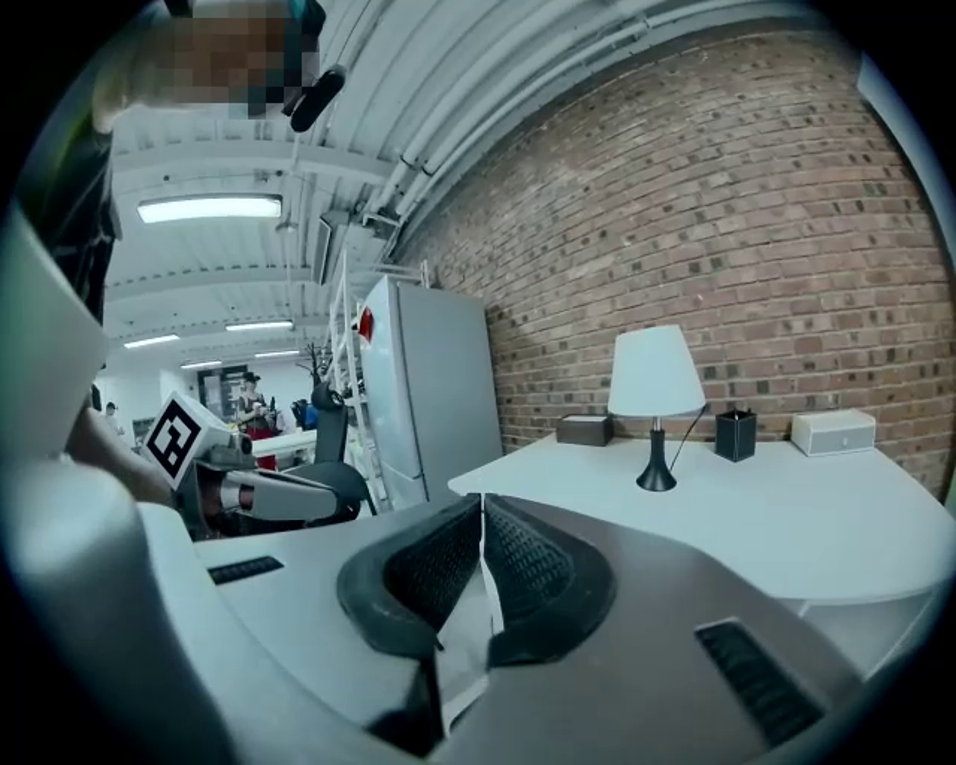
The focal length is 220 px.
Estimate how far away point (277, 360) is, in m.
3.94
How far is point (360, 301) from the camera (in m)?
1.39
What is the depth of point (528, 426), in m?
1.17
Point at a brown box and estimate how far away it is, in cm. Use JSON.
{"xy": [583, 432], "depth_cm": 80.2}
